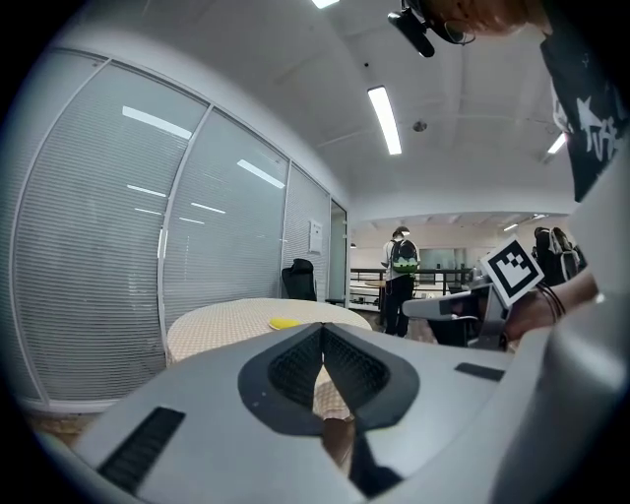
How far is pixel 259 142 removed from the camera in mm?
1316

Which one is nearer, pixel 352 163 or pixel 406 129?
pixel 406 129

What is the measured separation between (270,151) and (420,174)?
299.5 cm

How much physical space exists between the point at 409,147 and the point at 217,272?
12.209ft

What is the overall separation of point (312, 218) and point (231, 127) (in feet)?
4.802

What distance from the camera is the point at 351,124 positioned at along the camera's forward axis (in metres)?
2.089

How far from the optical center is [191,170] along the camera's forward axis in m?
0.808

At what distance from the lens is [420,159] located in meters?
2.528

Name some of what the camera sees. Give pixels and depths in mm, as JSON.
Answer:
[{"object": "corn cob", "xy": [284, 322], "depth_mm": 618}]

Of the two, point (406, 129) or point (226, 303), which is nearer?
point (226, 303)

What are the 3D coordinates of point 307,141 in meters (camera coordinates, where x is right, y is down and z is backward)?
(-0.140, -1.747, -2.042)

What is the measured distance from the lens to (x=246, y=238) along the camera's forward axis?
1.235 meters

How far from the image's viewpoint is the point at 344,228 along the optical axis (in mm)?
3292

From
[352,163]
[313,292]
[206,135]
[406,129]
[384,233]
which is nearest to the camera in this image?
[206,135]

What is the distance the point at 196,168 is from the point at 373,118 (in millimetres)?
2649

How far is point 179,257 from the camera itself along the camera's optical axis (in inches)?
30.65

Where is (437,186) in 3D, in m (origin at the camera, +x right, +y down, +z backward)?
(2.463, -1.324, -2.401)

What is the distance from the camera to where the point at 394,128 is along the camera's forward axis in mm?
1492
